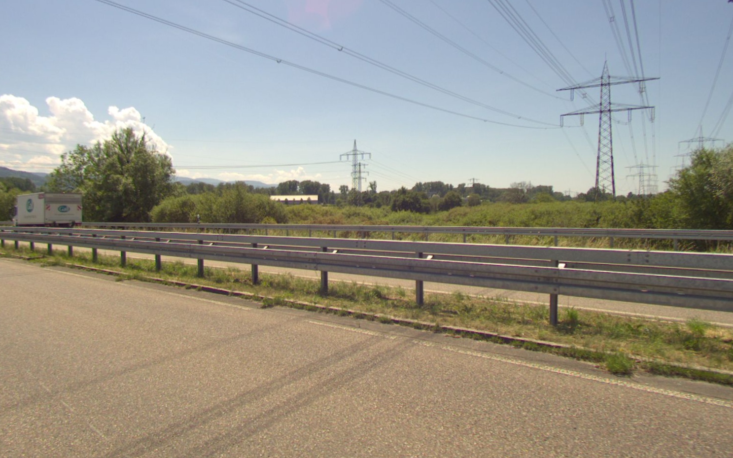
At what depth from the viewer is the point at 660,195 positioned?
3409 cm

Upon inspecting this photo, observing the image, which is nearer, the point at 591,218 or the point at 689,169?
the point at 689,169

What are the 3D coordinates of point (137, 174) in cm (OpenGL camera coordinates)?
(-2893, 667, -6048)

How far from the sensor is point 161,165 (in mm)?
68415

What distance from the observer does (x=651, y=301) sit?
5289mm

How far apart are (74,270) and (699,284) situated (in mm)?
13844

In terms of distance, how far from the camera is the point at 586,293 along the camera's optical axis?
5.65 m

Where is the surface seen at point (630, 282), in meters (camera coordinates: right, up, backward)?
(2.81, -0.55, -5.43)

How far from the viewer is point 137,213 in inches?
2527

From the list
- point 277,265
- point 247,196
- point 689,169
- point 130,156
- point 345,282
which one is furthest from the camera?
point 130,156

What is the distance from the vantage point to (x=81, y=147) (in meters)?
71.5

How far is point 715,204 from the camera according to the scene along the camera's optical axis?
3043cm

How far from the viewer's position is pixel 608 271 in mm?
6170

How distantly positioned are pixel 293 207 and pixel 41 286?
168ft

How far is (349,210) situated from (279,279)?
5292 centimetres

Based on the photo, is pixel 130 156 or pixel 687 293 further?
pixel 130 156

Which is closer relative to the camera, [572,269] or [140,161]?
[572,269]

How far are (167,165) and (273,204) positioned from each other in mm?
18231

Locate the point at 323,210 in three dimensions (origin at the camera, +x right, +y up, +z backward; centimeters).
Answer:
(-561, 230, -6288)

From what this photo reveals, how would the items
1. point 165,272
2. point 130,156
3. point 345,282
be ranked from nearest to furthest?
point 345,282 < point 165,272 < point 130,156

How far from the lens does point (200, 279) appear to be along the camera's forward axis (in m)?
10.4

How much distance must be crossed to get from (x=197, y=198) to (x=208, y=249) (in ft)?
157

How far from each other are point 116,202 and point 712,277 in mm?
63868
